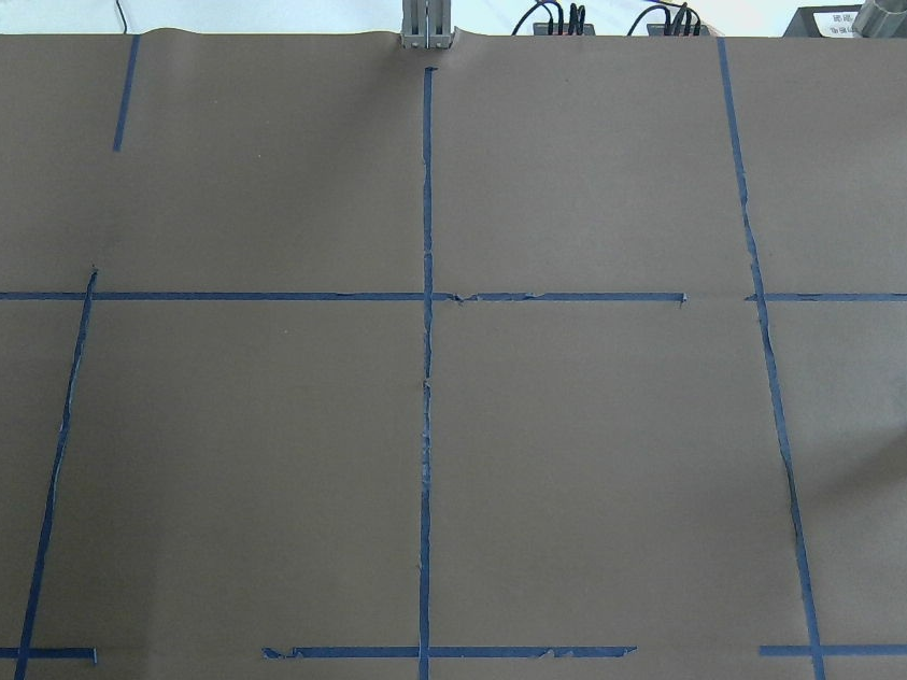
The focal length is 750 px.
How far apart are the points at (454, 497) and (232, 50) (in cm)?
68.7
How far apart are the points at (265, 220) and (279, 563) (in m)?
0.42
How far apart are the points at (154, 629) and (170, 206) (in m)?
0.51
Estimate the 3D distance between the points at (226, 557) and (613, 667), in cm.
41.3
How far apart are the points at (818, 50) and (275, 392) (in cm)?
86.3
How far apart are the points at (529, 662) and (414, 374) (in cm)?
33.0
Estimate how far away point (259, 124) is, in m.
0.98
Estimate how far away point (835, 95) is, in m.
1.01
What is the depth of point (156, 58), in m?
1.02
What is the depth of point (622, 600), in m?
0.78
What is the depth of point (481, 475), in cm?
82.2
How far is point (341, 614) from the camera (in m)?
0.77
